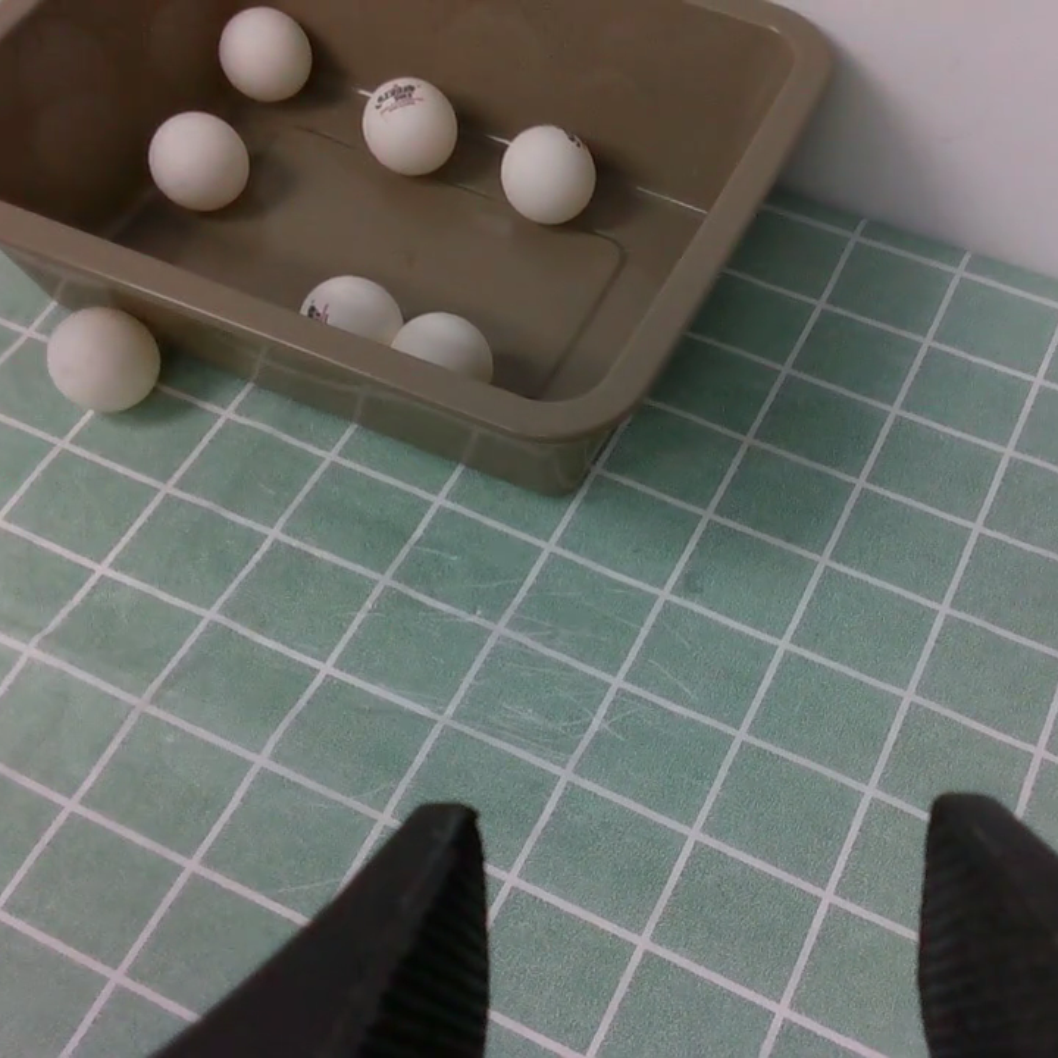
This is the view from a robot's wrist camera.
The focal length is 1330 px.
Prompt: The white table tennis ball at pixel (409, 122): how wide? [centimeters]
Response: 4.1 cm

